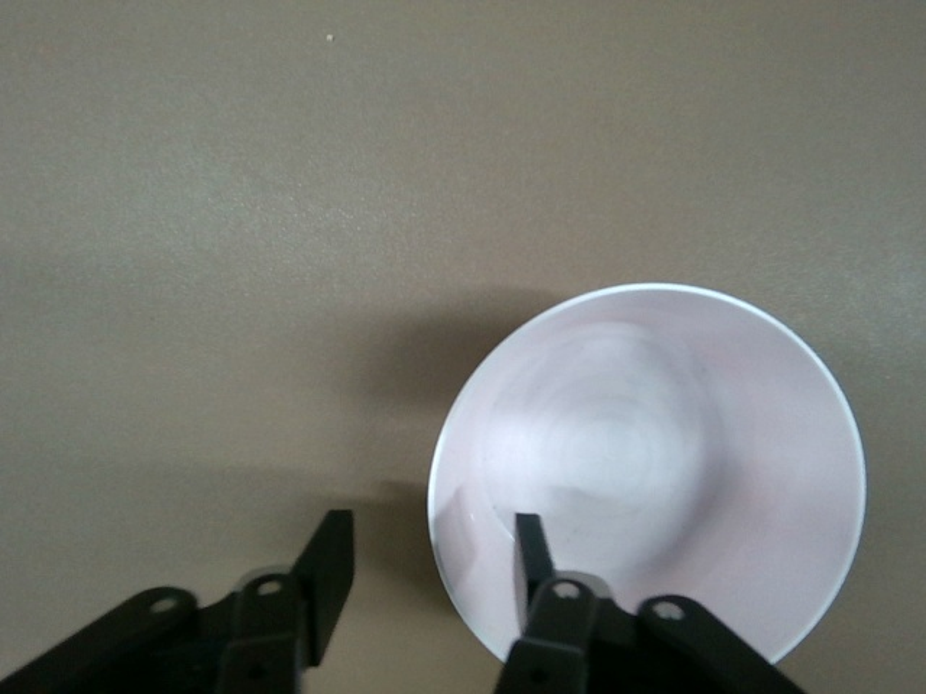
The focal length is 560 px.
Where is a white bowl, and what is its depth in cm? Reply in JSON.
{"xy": [680, 441], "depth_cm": 19.3}
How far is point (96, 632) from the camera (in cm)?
10.2
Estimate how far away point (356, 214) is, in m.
0.184
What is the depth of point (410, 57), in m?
0.180
